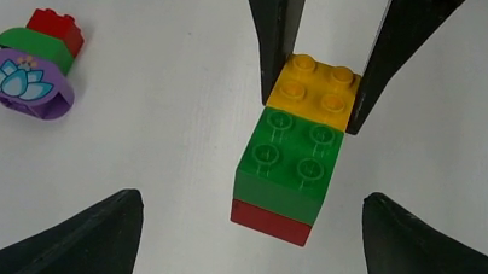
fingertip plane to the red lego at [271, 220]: 0.9 cm
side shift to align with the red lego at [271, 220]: right: 0.7 cm
